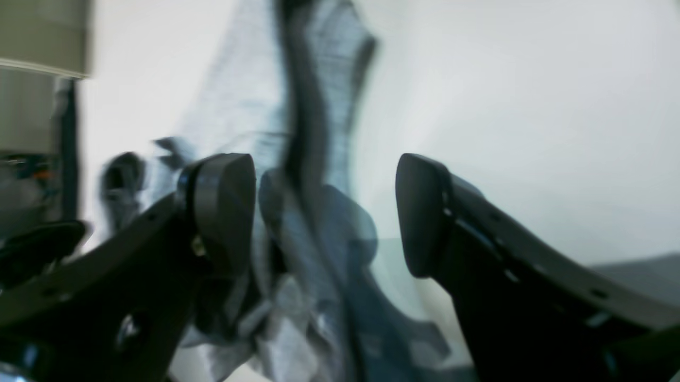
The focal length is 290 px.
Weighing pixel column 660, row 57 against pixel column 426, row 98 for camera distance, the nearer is pixel column 660, row 57.
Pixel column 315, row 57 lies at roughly 0.149 m from the camera.
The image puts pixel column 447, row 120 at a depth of 0.107 m.
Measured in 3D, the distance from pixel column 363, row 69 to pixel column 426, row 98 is 0.036 m.
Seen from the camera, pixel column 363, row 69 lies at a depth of 0.132 m.
